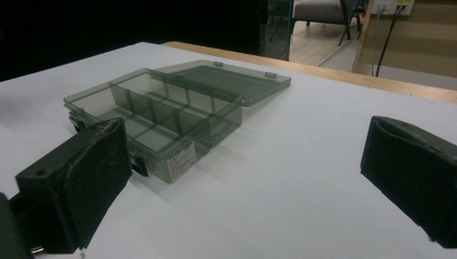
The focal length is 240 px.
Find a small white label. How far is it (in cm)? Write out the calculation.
Position in the image: (183, 160)
Edges: (169, 171), (194, 151)
Size in pixels = √((194 - 169)² + (171 - 151)²) = 32 px
Real size ≈ 3.3 cm
Distance from the camera = focal length × real size / size in pixels = 240 × 3.3 / 32 = 24.8 cm
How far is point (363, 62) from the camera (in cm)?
141.2
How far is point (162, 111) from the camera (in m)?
0.291
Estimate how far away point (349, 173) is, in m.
0.219
